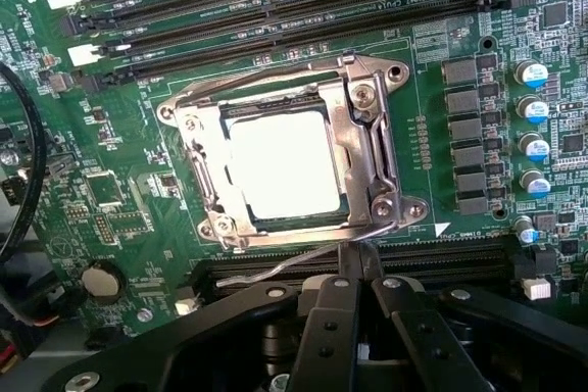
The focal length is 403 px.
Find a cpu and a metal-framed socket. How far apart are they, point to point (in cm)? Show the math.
Cpu: at (284, 164), depth ≈ 15.7 cm
Metal-framed socket: at (379, 147), depth ≈ 15.1 cm
Gap in the image plane ≈ 3.7 cm
Depth gap = 15.7 - 15.1 = 0.6 cm
Total distance = sqrt(gap in the image plane^2 + depth gap^2) = sqrt(3.7^2 + 0.6^2) = 3.7 cm
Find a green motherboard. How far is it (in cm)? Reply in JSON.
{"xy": [572, 157], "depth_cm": 14.6}
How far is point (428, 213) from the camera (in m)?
0.162
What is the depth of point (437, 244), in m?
0.167
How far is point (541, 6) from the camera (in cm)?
13.0
